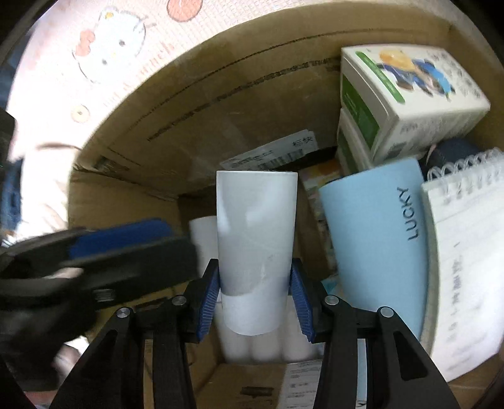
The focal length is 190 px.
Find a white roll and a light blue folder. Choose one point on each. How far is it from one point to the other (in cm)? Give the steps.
White roll: pixel (256, 203), depth ≈ 9.1 cm
Light blue folder: pixel (373, 238), depth ≈ 8.6 cm
Offset in the image plane ≈ 6.4 cm
Depth offset = 9.1 − 8.6 = 0.5 cm
Total distance = √(offset in the image plane² + depth offset²) = √(6.4² + 0.5²) = 6.4 cm
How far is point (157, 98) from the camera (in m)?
0.092
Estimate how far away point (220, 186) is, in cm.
9.8
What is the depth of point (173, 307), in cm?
6.8
